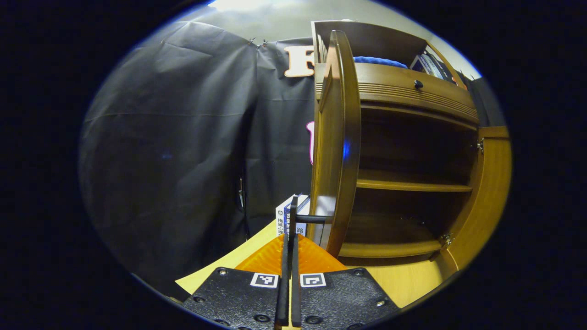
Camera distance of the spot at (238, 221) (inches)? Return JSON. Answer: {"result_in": 27.2}
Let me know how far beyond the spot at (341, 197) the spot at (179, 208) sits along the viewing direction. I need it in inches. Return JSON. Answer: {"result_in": 10.4}
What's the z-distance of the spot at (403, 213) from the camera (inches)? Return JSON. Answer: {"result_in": 22.0}
